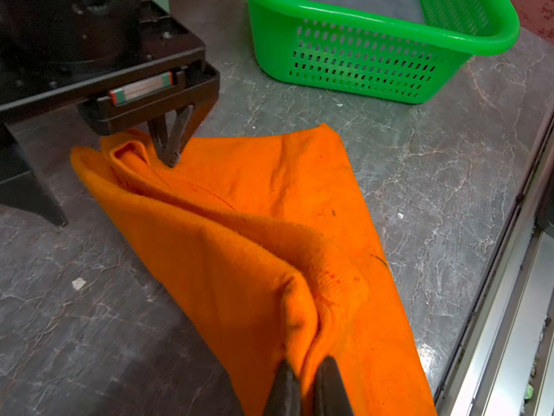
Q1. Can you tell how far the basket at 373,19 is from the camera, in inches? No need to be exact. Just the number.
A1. 9

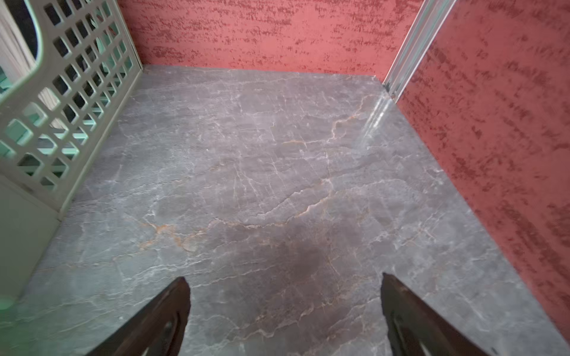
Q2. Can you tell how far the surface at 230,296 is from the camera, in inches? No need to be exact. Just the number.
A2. 6

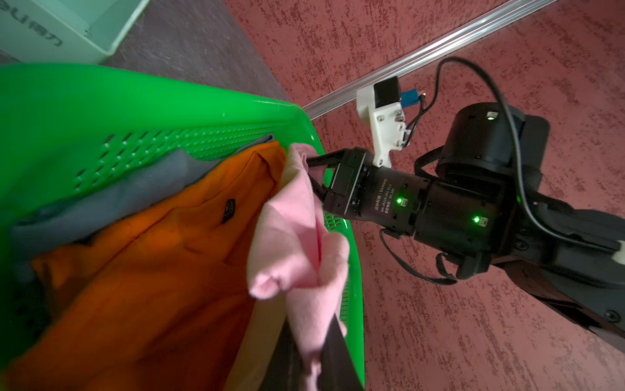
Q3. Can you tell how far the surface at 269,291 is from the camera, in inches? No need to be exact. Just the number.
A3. 3

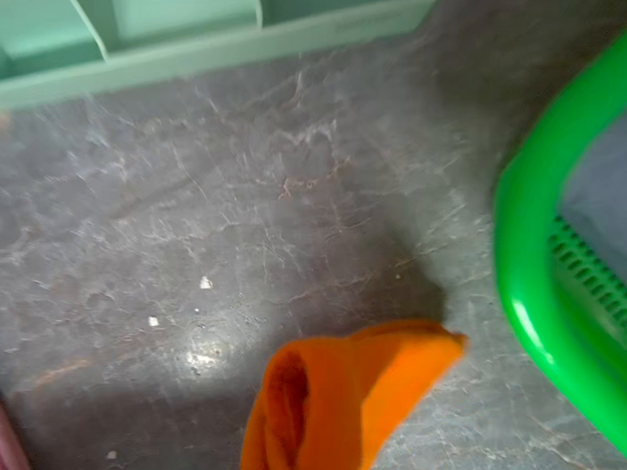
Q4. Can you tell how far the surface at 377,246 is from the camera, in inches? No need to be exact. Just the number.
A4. 9

